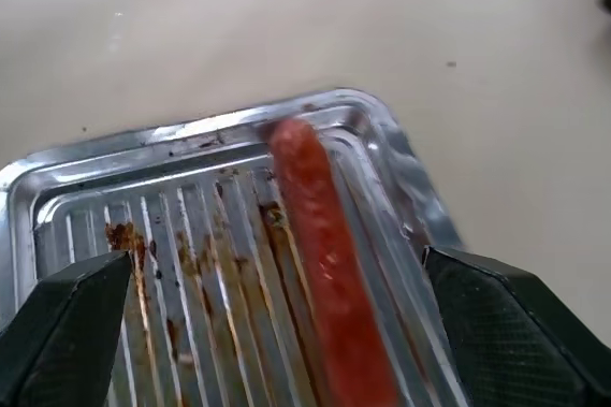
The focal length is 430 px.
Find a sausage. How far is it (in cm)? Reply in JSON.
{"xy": [359, 373], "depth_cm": 12.7}
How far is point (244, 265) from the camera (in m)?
0.15
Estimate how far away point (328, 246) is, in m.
0.14
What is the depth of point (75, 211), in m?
0.15
